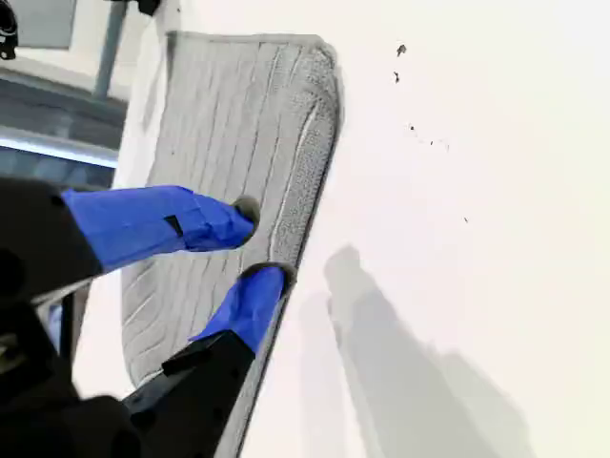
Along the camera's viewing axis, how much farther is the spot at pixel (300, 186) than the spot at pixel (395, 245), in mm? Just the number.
46
